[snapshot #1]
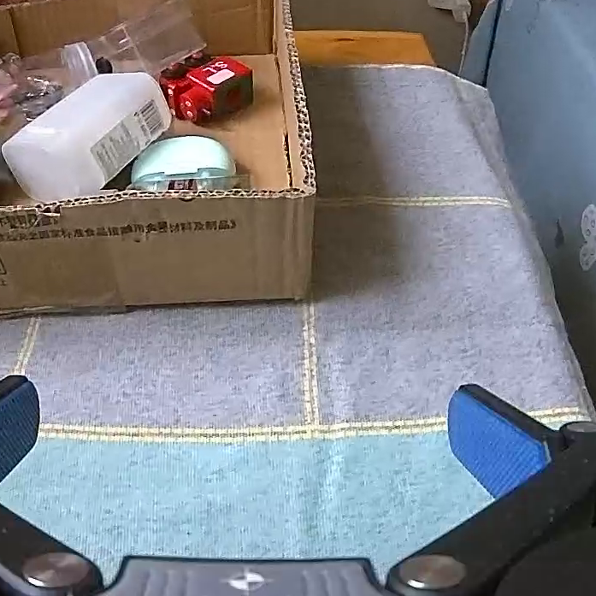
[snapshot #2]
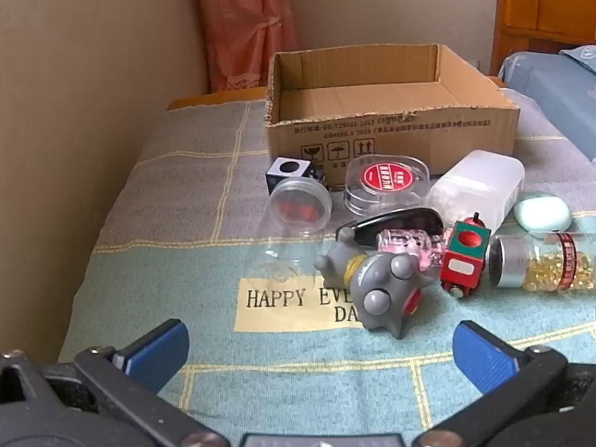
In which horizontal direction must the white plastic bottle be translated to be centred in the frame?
left
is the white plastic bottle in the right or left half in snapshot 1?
left
